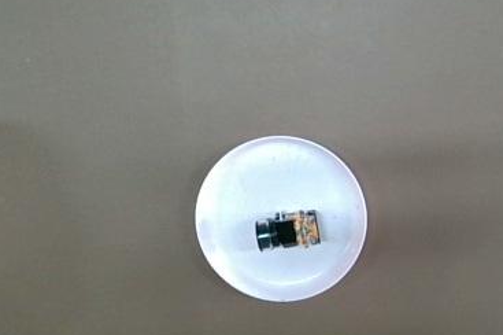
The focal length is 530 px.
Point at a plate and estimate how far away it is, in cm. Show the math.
Location: (246, 190)
Edge pixels: (195, 218), (367, 218)
Size in the image = 367 − 195 = 172 px
Actual size ≈ 18.7 cm
Depth = focal length × actual size ÷ size in the image = 530 × 18.7 ÷ 172 = 57.6 cm
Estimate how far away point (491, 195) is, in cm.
58.7
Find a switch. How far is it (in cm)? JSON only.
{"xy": [287, 232], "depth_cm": 56.0}
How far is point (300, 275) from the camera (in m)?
0.599
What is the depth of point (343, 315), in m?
0.613
